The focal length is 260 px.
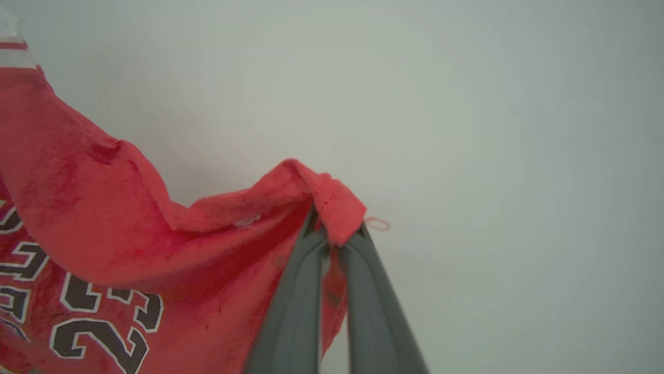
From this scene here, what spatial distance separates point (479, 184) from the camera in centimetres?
30.5

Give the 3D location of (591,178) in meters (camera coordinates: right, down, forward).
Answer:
(0.304, -0.006, 0.283)

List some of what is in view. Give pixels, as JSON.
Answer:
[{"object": "garment", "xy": [155, 244]}]

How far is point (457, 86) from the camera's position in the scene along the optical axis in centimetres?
31.2

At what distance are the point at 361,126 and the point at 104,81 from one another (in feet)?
1.027

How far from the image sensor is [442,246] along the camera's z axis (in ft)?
0.890

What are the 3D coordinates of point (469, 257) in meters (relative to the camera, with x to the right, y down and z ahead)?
(0.155, 0.083, 0.281)

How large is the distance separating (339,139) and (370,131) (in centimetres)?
4.3

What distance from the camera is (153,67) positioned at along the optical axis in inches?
10.67

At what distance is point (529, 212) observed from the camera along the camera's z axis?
294mm

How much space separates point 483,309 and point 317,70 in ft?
1.165

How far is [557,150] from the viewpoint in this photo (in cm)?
28.8

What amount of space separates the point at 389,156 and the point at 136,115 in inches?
12.11

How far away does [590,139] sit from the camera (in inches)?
11.13

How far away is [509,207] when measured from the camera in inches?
11.73
